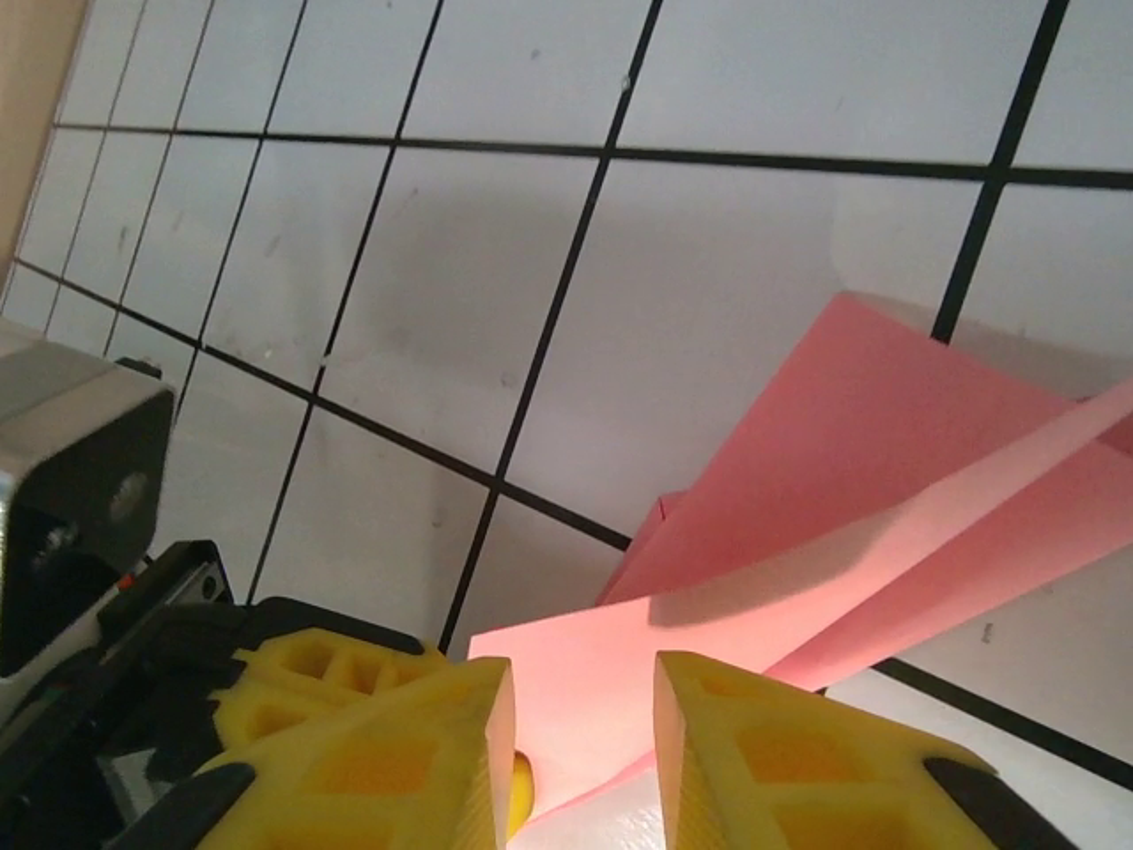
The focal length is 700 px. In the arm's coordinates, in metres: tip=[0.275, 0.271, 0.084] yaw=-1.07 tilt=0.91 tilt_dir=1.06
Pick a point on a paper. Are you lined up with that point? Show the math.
Paper: at (875, 494)
Spot straight below the gripper: (759, 664)
Offset right in the picture ≈ 0.026 m
Offset up in the picture ≈ 0.033 m
Picture right, in the arm's axes = (cos(yaw), sin(yaw)) = (cos(-1.07), sin(-1.07)) = (0.480, -0.877)
Picture up, in the arm's axes = (-sin(yaw), cos(yaw)) = (0.877, 0.480)
Move = offset right × picture right + offset up × picture up = 0.026 × (0.480, -0.877) + 0.033 × (0.877, 0.480) = (0.041, -0.007) m
Target = tip + move = (0.275, 0.271) + (0.041, -0.007) = (0.316, 0.264) m
Length of the move = √(0.041² + (-0.007)²) = 0.042 m
Lined up (within 0.02 m)? 0.042 ≥ 0.02, so no
